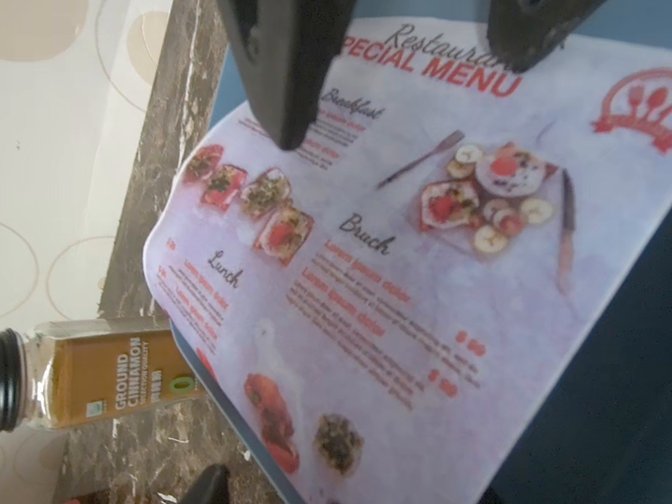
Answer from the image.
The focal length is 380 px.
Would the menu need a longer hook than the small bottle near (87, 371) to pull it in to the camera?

no

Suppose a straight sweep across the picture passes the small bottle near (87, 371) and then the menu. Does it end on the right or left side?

right

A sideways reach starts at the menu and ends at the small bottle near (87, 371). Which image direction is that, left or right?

left

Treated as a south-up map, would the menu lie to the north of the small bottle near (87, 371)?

no

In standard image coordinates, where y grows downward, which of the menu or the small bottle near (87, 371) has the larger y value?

the small bottle

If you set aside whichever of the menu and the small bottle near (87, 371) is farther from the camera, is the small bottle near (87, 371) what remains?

no

